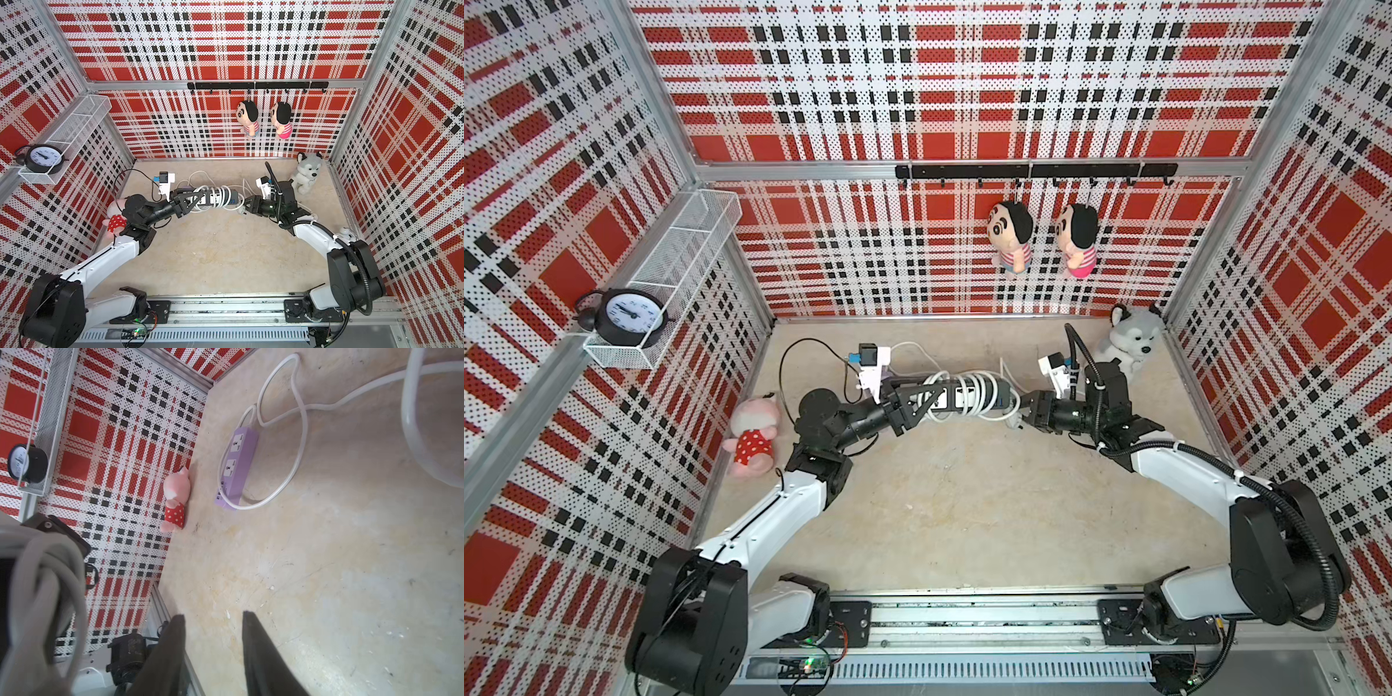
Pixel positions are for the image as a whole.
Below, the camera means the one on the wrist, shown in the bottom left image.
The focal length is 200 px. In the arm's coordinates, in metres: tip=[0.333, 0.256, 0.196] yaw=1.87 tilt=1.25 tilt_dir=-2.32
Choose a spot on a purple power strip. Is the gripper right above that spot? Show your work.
Purple power strip: pixel (238, 466)
Where the gripper would land: (377, 633)
Gap right in the image ≈ -0.130 m
Gap up in the image ≈ 0.277 m
Image right, in the arm's axes = (cos(yaw), sin(yaw)) = (cos(1.87), sin(1.87)) = (-0.295, 0.956)
Image up, in the arm's axes = (-sin(yaw), cos(yaw)) = (-0.956, -0.295)
Move = gap right × image right + gap up × image up = -0.130 × (-0.295, 0.956) + 0.277 × (-0.956, -0.295) = (-0.226, -0.206) m
New position = tip + move = (0.333, 0.256) + (-0.226, -0.206) = (0.107, 0.050) m
Length of the move = √((-0.226)² + (-0.206)²) = 0.306 m
Lined up (within 0.02 m)? 0.306 ≥ 0.02, so no
